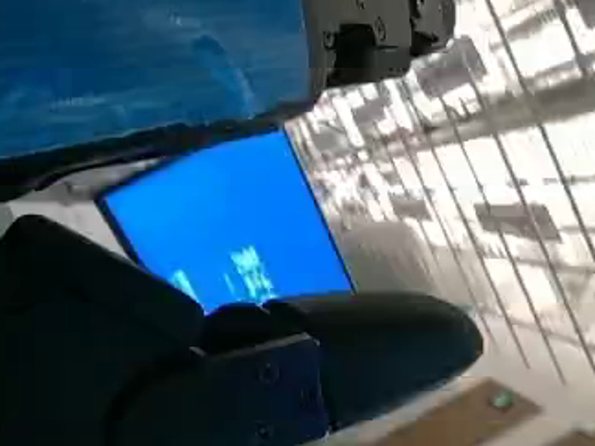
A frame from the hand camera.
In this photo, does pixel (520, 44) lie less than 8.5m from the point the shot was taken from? Yes
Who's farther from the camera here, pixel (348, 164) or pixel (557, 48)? Pixel (348, 164)
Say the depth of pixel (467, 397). 4.25m
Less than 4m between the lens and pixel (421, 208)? No
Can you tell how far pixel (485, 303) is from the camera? 5.05m
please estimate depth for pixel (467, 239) 5.02m
